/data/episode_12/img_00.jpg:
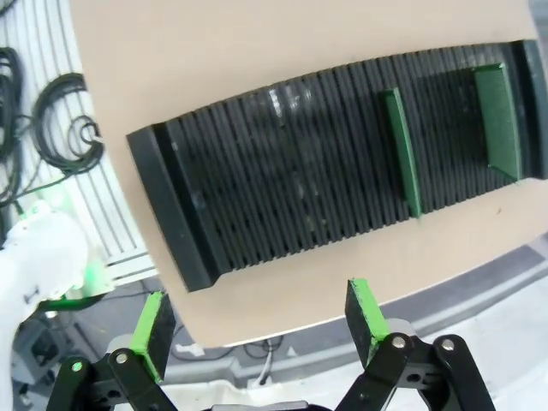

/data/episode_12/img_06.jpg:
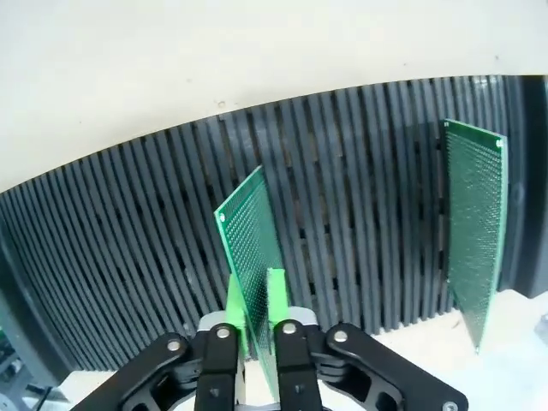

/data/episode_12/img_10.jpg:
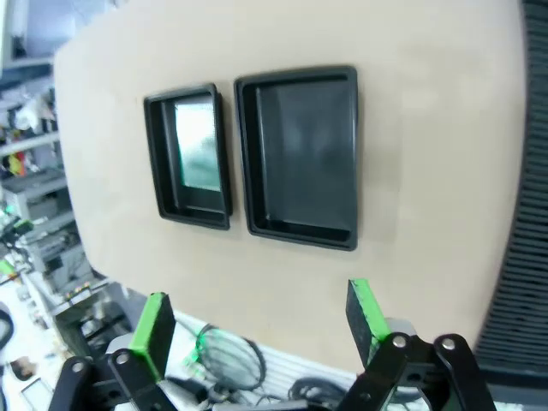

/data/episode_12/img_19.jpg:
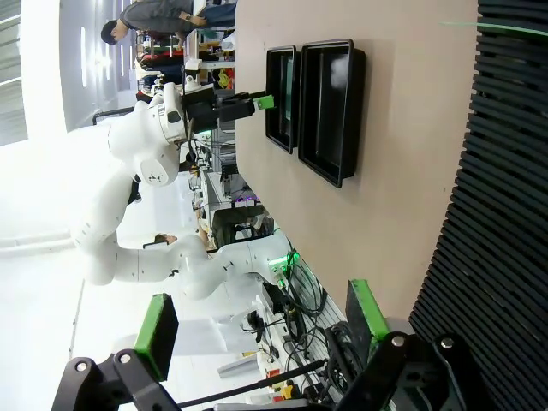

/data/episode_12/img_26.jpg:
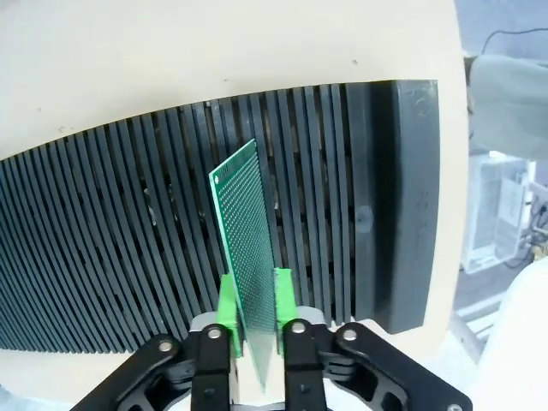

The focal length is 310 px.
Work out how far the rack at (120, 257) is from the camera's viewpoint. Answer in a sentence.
Seen from the camera, the rack at (120, 257) lies at a depth of 19 centimetres.
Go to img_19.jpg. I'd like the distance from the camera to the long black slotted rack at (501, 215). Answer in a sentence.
The camera is separated from the long black slotted rack at (501, 215) by 19 centimetres.
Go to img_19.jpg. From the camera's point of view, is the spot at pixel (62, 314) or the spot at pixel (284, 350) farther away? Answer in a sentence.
Measured from the camera, the farther of the spot at pixel (284, 350) and the spot at pixel (62, 314) is the spot at pixel (62, 314).
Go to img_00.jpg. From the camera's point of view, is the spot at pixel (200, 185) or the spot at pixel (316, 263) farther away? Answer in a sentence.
Of the spot at pixel (316, 263) and the spot at pixel (200, 185), the camera is farther from the spot at pixel (316, 263).
